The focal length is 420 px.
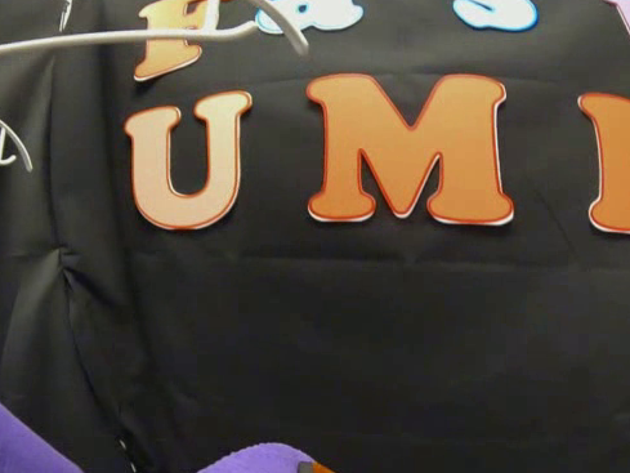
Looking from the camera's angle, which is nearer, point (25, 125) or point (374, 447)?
point (374, 447)

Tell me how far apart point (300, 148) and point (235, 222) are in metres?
0.211

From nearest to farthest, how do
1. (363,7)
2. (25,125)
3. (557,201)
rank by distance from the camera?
(557,201) < (363,7) < (25,125)

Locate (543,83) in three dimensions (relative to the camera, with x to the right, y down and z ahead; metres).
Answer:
(0.451, -0.360, 0.675)

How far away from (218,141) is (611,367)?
0.949 metres

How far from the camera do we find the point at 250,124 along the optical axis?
2.648ft

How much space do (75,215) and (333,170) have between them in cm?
69.6

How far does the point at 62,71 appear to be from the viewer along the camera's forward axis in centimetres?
98.7

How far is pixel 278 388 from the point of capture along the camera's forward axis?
2.619ft

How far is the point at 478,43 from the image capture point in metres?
0.713

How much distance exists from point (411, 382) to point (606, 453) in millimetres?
506

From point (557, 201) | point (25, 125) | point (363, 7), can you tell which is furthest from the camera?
point (25, 125)

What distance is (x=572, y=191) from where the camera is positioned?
65.4 cm

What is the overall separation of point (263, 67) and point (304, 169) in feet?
0.938

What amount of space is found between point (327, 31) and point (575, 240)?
68.2 cm

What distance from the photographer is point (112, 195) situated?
97.9cm

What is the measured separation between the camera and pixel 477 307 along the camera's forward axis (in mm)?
695

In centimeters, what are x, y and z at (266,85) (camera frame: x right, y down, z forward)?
(-9.5, -36.1, 80.8)

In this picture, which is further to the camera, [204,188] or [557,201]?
[204,188]

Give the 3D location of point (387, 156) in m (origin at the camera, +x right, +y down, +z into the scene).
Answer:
(0.132, -0.167, 0.732)

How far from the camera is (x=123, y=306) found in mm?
961

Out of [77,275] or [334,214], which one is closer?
[334,214]

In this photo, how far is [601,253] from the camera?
2.083ft
